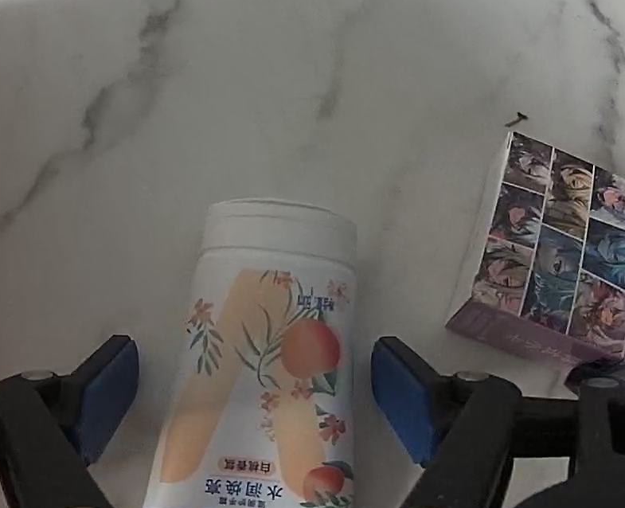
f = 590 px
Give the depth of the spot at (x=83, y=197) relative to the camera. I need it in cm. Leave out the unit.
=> 18.1
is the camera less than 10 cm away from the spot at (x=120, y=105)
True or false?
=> False.
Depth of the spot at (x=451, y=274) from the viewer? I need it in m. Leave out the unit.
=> 0.182
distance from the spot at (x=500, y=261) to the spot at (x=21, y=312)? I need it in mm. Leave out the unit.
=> 139
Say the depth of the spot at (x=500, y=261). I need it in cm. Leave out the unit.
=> 15.7
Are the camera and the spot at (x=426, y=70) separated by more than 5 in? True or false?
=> True.
